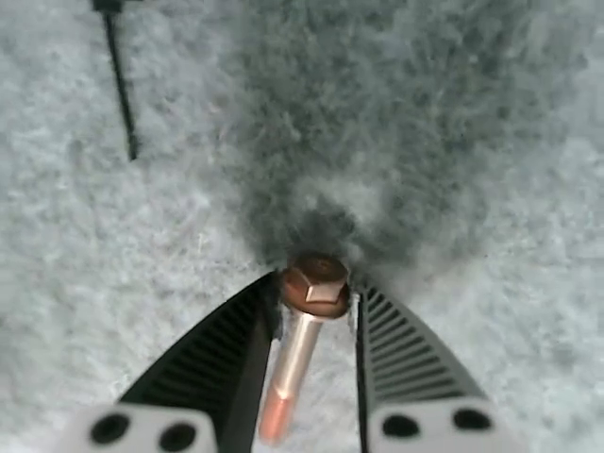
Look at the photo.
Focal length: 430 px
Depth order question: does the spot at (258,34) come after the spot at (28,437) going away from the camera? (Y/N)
N

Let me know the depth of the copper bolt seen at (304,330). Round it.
Depth: 0.12 metres.

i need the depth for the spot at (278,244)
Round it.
0.12 metres or so.

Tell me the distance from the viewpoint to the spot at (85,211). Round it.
About 0.11 metres from the camera.

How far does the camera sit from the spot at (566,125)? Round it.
Roughly 0.11 metres from the viewpoint.

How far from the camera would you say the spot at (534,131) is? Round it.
Close to 0.11 metres.

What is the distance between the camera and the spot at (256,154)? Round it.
0.11 metres, roughly.

